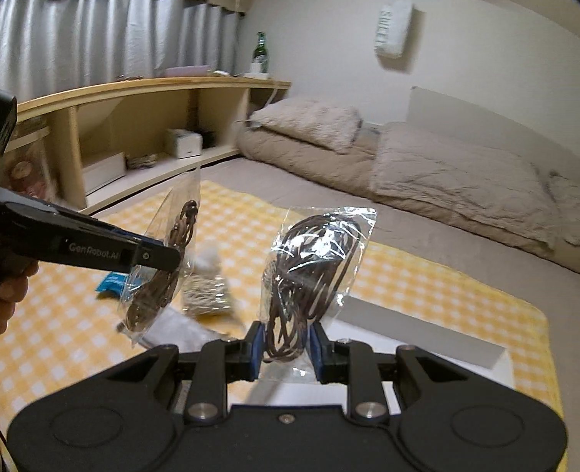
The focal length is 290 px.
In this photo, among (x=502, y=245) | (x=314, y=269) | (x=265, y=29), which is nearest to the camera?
(x=314, y=269)

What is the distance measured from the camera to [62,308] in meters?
0.335

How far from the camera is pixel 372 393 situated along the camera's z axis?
0.195 feet

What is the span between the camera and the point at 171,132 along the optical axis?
942 millimetres

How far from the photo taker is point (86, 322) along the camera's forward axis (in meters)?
0.329

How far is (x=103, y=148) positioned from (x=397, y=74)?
1.156m

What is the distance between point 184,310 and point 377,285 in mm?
345

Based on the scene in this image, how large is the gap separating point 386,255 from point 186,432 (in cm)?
61.0

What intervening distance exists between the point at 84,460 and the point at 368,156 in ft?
3.406

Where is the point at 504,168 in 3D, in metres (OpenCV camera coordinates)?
(0.787, -0.266, 0.819)

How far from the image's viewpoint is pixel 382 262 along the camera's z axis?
0.584 meters

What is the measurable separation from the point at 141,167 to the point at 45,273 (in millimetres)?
524

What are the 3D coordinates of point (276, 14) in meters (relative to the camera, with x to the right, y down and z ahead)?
(-0.064, -1.107, 1.110)

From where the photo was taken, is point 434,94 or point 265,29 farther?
point 265,29

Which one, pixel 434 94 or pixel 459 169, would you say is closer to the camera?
pixel 459 169

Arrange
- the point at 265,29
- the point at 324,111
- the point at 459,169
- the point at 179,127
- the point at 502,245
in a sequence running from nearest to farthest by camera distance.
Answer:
the point at 502,245 → the point at 459,169 → the point at 324,111 → the point at 179,127 → the point at 265,29

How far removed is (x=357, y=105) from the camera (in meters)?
1.177

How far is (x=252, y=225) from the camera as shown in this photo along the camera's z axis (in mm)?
654

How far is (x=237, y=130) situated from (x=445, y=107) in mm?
871

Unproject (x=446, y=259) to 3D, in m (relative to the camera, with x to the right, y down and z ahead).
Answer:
(0.382, 0.051, 0.625)

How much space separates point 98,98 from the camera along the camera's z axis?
0.496m

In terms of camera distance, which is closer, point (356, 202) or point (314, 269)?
point (314, 269)

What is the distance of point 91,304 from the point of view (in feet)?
1.183
